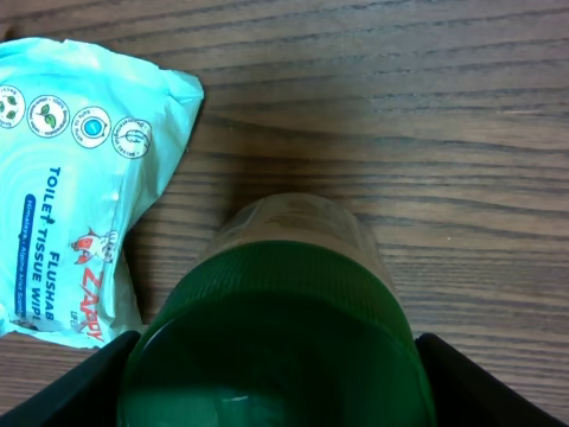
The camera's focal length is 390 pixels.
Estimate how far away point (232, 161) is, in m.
0.15
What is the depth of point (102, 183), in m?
0.13
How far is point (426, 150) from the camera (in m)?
0.14
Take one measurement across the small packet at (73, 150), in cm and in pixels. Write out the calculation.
Actual size ≈ 10.9 cm
Opposite edges: (29, 334), (98, 47)
Size in the image = √((98 − 29)² + (334 − 47)²) = 295 px
